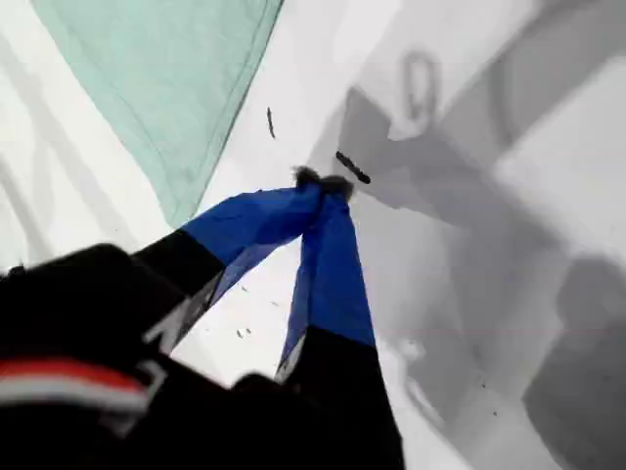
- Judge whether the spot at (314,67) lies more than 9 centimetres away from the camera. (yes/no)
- Yes.
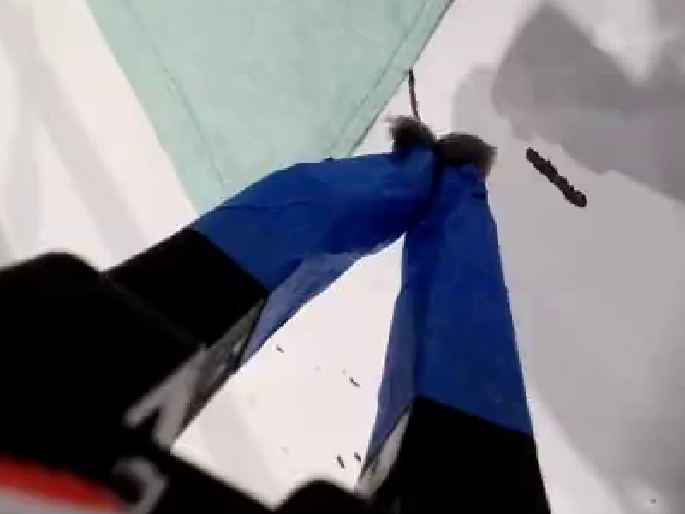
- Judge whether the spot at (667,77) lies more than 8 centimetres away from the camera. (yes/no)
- Yes.
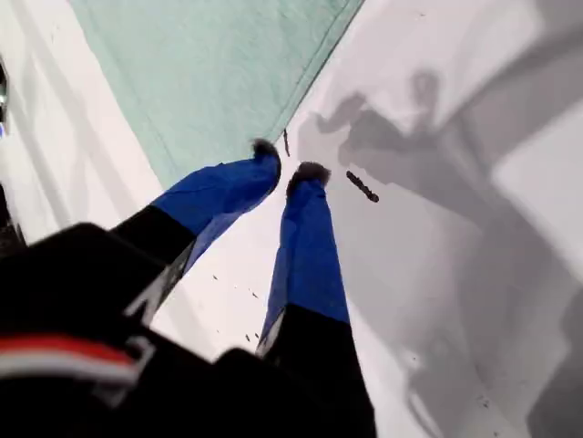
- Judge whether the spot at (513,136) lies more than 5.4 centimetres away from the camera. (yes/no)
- Yes.
